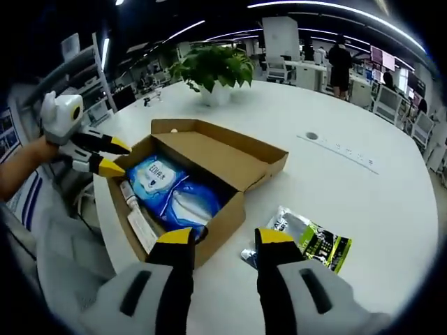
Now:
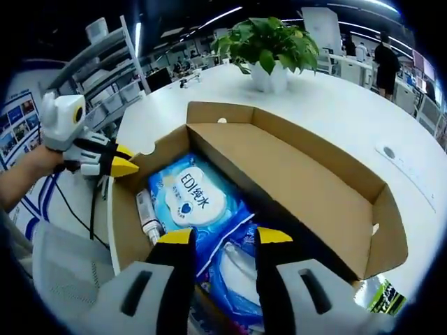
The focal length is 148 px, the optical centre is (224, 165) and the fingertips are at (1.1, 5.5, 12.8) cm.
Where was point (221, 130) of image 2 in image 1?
[174, 136]
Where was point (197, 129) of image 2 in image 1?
[158, 137]
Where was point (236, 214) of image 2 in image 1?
[179, 177]
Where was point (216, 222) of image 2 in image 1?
[169, 185]
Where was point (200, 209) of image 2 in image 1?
[161, 181]
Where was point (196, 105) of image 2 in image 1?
[157, 121]
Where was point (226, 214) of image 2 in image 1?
[174, 179]
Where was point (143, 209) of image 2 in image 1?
[126, 191]
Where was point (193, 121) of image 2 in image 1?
[155, 132]
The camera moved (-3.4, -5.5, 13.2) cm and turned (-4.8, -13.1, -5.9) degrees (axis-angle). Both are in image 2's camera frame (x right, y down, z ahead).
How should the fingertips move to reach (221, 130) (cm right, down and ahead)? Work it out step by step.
Same point in image 1: (174, 136)
Lens distortion: too large to triangulate
Depth ≈ 23.2 cm
Right of the camera = (x - centre x) × depth / focal length = (221 - 224) × 23.2 / 148 = -0.5 cm
Down from the camera = (y - centre y) × depth / focal length = (130 - 165) × 23.2 / 148 = -5.5 cm
Offset = (right, down, depth) - fingertips = (-0.5, -5.5, 23.2) - (1.1, 5.5, 12.8) = (-1.6, -11.0, 10.4) cm
Between the fingers? no
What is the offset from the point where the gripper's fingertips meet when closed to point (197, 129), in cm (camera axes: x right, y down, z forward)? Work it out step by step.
Same point in image 1: (158, 137)
Lens distortion: small
Without the rotation = (158, 137) rotated by (4.8, 13.1, 5.9) degrees = (198, 122)
Disparity in y = 122 - 129 = -7 px, too small to triangulate
Depth ≈ 21.6 cm
Right of the camera ≈ -4.0 cm
Down from the camera ≈ -5.4 cm
Offset = (right, down, depth) - fingertips = (-4.0, -5.4, 21.6) - (1.1, 5.5, 12.8) = (-5.1, -10.9, 8.8) cm
Between the fingers? no
